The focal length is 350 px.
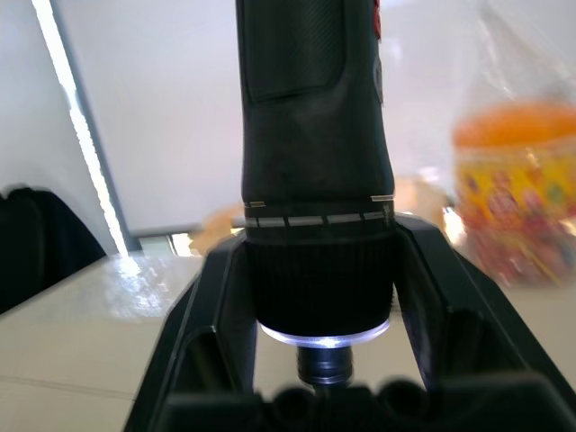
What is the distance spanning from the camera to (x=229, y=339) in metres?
0.065

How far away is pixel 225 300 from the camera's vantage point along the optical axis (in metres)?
0.066

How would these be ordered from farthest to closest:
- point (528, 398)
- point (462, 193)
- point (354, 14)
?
point (462, 193), point (354, 14), point (528, 398)

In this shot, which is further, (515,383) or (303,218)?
(303,218)

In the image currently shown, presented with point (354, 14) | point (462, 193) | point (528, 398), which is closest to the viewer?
point (528, 398)

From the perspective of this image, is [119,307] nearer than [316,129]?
No

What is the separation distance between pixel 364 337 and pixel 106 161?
1.098 m

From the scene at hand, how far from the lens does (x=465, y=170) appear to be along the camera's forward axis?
44.1 centimetres

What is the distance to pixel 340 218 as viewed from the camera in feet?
0.244

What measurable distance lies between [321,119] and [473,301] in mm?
45

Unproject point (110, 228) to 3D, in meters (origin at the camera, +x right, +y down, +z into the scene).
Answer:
(-0.557, 0.044, 1.100)

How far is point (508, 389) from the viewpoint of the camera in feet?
0.168

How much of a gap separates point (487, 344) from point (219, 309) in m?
0.048

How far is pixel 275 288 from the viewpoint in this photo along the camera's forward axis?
82 mm

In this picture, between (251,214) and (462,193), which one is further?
(462,193)

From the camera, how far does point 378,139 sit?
3.05 inches

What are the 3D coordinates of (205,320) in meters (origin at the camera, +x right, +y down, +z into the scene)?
(-0.015, 0.019, 0.062)

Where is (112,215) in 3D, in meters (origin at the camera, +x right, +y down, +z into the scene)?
(-0.540, 0.005, 1.083)

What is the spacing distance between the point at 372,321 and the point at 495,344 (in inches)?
1.16

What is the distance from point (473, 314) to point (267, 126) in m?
0.054

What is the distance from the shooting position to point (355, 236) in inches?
2.98

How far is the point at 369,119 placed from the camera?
0.076 m
